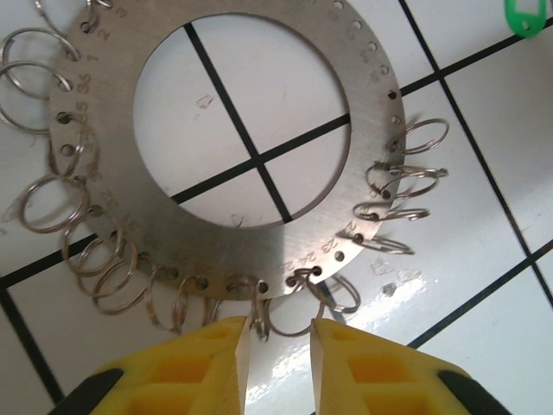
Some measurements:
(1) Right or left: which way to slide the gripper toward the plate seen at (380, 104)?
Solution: Right.
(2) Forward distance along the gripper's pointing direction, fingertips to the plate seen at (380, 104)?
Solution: 3 inches.
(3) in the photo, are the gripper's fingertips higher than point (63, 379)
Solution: Yes.
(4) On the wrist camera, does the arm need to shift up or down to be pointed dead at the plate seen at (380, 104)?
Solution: Up.
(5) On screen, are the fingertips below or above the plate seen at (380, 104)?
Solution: Below.
